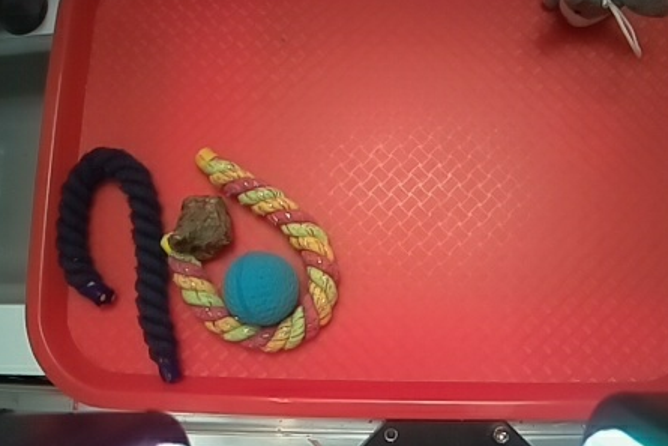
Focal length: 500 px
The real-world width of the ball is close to 40 mm.
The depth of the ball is 266 mm.
